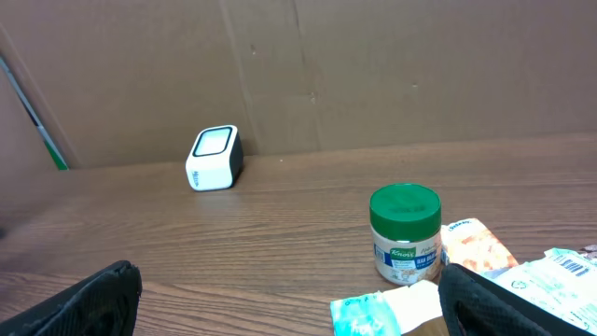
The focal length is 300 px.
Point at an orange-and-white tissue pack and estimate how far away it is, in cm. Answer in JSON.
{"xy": [476, 250], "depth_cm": 29.2}
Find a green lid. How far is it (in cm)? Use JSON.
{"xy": [405, 205], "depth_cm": 28.3}
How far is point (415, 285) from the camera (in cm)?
28.2
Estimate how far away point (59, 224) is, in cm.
58.1
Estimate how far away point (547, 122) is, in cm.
50.5
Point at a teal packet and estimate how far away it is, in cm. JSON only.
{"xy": [361, 313], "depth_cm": 24.9}
